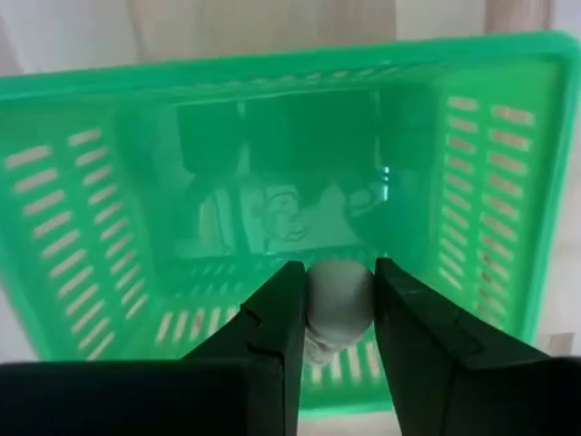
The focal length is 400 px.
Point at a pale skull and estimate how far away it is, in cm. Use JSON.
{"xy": [337, 299], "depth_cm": 9.7}
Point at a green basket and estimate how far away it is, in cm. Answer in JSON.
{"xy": [73, 159], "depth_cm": 12.5}
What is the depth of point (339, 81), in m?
0.139
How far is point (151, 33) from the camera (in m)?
0.135
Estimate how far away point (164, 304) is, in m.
0.171
